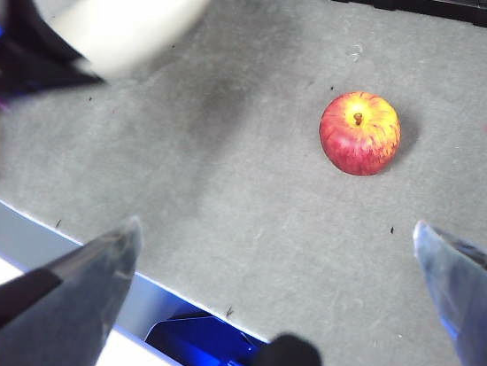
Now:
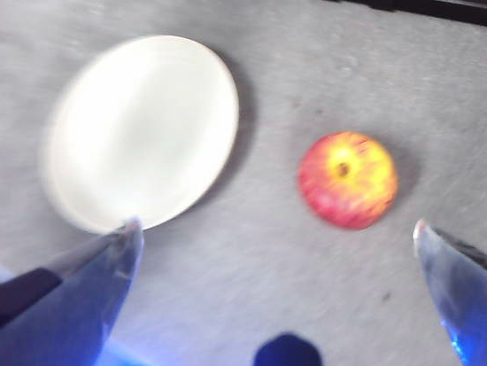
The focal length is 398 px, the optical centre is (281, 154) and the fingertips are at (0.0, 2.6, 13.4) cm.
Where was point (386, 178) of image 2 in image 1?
[393, 124]
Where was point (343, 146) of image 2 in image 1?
[357, 100]
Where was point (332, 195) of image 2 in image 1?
[349, 137]
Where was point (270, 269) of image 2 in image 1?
[291, 212]
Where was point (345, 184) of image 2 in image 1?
[360, 128]
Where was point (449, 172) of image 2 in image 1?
[442, 133]
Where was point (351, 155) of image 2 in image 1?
[364, 107]
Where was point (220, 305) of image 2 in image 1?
[248, 242]
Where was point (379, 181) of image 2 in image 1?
[387, 126]
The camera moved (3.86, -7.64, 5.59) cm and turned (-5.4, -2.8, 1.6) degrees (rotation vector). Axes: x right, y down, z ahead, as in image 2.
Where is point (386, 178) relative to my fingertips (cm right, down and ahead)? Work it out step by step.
Same point in image 1: (393, 124)
Lens distortion: small
With the camera's turn undone = (393, 124) rotated by (5.4, 2.8, -1.6) degrees = (414, 82)
Shift in y = 82 - 178 = -96 px
Pixels from centre = 82 - 154 = -72 px
Depth = (focal length * move down - pixels from centre * move ahead) / shift = (398 * (-7.64) - (-72) * 5.59) / (-96) = (-3040.72 - (-402.48)) / (-96) = -2638.24 / (-96) = 27.5 cm
Right of the camera = (x - centre x) * depth / focal length = (386 - 281) * 27.5 / 398 = 7.3 cm
Down from the camera = (y - centre y) * depth / focal length = (178 - 154) * 27.5 / 398 = 1.7 cm
From the fingertips = (right, down, depth) - fingertips = (7.3, 1.7, 27.5) - (0.0, 2.6, 13.4) = (7.3, -0.9, 14.1) cm
If I closed now, would that point be between the fingertips? no
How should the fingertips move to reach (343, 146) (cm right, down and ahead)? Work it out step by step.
Same point in image 1: (357, 100)
Lens distortion: small
With the camera's turn undone = (357, 100) rotated by (5.4, 2.8, -1.6) degrees = (377, 58)
Shift in y = 58 - 146 = -88 px
Pixels from centre = 58 - 154 = -96 px
Depth = (focal length * move down - pixels from centre * move ahead) / shift = (398 * (-7.64) - (-96) * 5.59) / (-88) = (-3040.72 - (-536.64)) / (-88) = -2504.08 / (-88) = 28.5 cm
Right of the camera = (x - centre x) * depth / focal length = (343 - 281) * 28.5 / 398 = 4.4 cm
Down from the camera = (y - centre y) * depth / focal length = (146 - 154) * 28.5 / 398 = -0.6 cm
From the fingertips = (right, down, depth) - fingertips = (4.4, -0.6, 28.5) - (0.0, 2.6, 13.4) = (4.4, -3.2, 15.1) cm
If I closed now, would that point be between the fingertips? no
